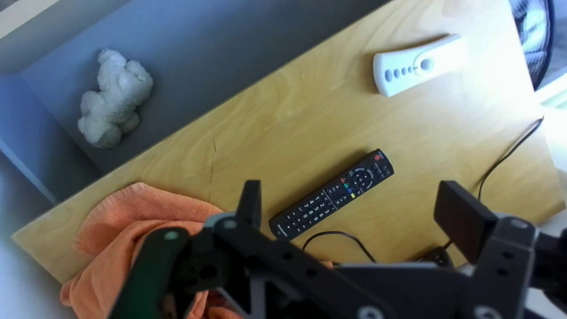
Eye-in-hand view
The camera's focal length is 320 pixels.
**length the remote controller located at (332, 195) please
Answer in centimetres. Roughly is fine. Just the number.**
21

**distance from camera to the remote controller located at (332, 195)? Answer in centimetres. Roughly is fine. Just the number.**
50

